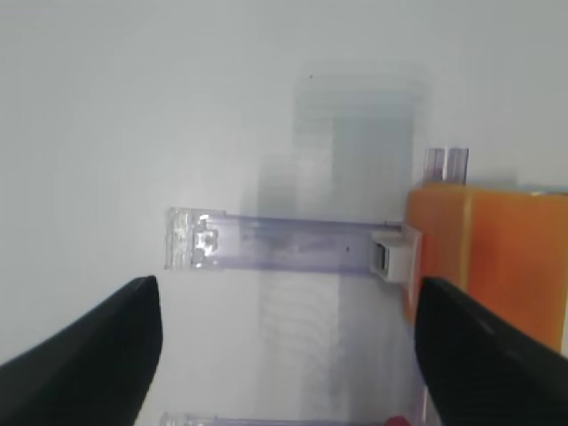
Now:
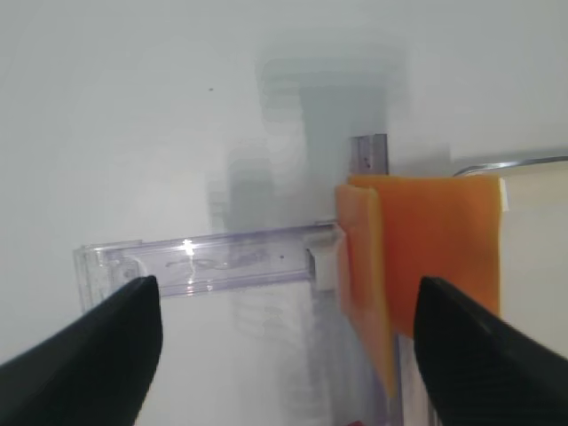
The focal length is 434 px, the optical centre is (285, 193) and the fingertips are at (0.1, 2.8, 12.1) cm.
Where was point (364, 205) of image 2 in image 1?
[459, 203]
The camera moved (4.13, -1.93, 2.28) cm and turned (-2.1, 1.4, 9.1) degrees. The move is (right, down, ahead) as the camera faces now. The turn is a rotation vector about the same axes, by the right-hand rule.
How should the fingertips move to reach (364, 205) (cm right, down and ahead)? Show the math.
In image 1: (459, 203)
Lens distortion: small
Without the rotation = (459, 203) rotated by (2.1, -1.4, -9.1) degrees = (445, 161)
Disparity in x = 445 - 364 = 81 px
Pixels from centre = 445 - 285 = 160 px
Depth = (focal length * move right - pixels from centre * move ahead) / disparity = (434 * 4.13 - 160 * 2.28) / 81 = (1792.42 - 364.8) / 81 = 1427.62 / 81 = 17.6 cm
Right of the camera = (x - centre x) * depth / focal length = (364 - 285) * 17.6 / 434 = 3.2 cm
Down from the camera = (y - centre y) * depth / focal length = (205 - 193) * 17.6 / 434 = 0.5 cm
From the fingertips = (right, down, depth) - fingertips = (3.2, 0.5, 17.6) - (0.1, 2.8, 12.1) = (3.1, -2.3, 5.5) cm
Between the fingers? no
